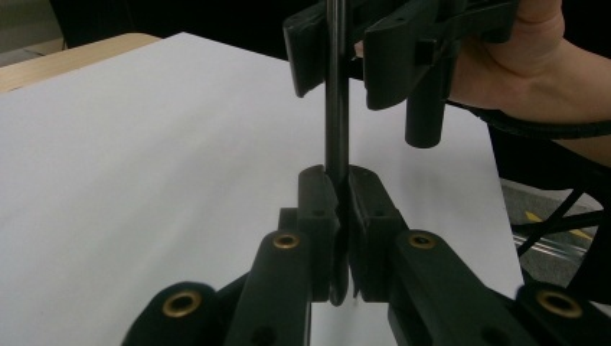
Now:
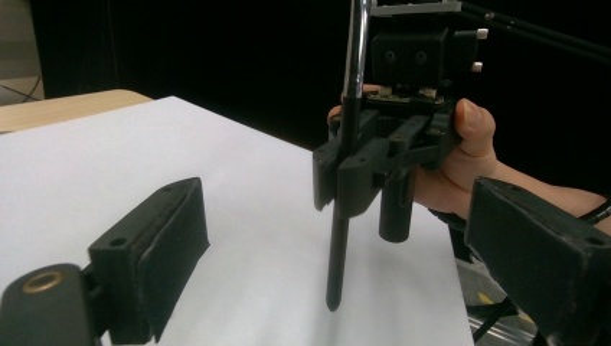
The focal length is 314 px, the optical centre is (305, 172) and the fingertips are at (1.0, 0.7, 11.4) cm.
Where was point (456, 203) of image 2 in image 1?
[508, 95]
